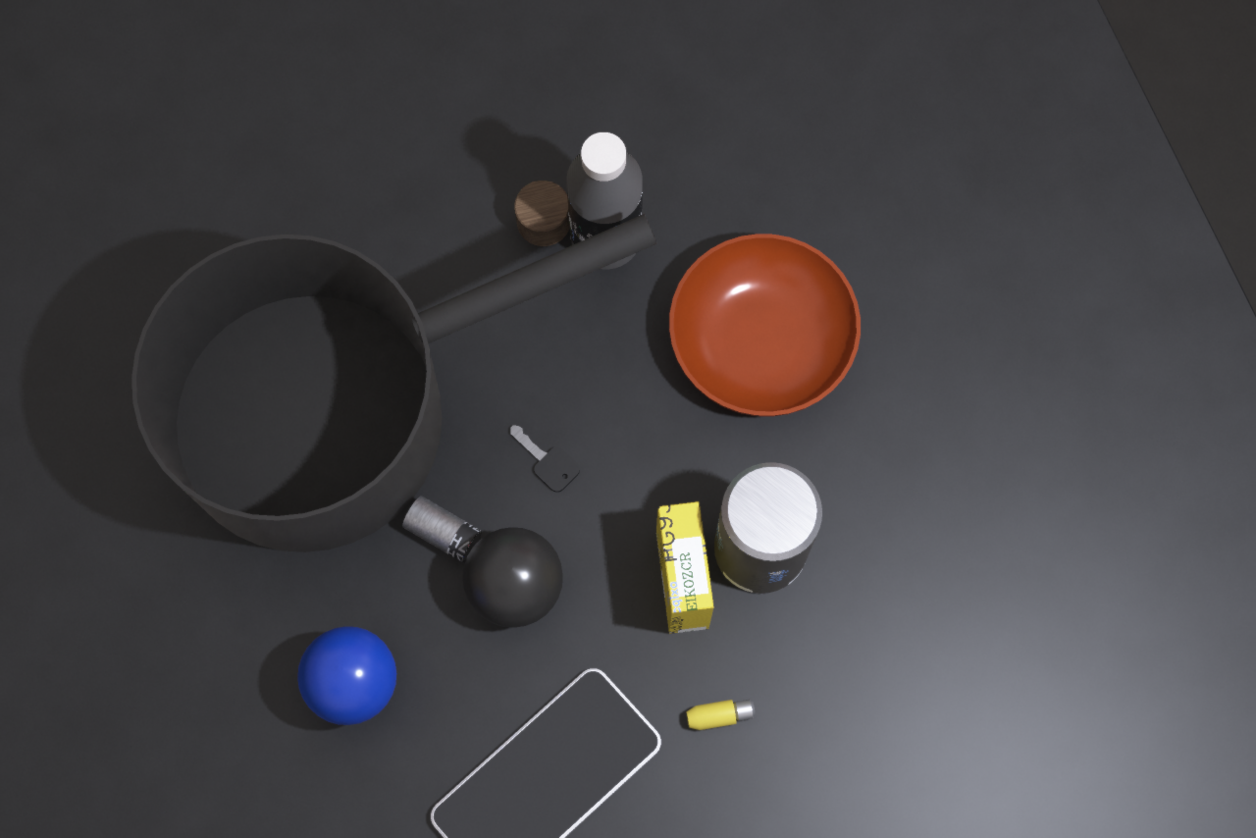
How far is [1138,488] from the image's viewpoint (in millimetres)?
1434

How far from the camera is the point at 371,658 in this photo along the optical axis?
4.399 ft

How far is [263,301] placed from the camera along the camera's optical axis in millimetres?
1461

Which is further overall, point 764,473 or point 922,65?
point 922,65

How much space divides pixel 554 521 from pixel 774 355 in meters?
0.20

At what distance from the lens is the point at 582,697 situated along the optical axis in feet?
4.54

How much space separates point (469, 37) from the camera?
60.22 inches

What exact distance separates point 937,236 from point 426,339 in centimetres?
40.1

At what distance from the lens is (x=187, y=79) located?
152.0 centimetres

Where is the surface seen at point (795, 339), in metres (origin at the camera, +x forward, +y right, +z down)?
(1.460, 0.122, -0.058)

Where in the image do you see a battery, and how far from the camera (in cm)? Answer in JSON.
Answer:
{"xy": [441, 528], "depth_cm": 139.9}

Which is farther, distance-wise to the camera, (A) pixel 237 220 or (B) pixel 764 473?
(A) pixel 237 220

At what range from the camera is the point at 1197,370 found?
1.46 meters

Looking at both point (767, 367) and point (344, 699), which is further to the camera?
point (767, 367)

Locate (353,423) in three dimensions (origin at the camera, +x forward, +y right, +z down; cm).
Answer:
(144.3, -19.8, 0.3)

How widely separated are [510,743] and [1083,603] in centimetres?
41.4

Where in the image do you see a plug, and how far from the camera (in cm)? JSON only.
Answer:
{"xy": [719, 713], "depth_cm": 137.3}

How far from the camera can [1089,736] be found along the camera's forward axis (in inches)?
54.57

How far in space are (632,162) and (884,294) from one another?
22.8cm
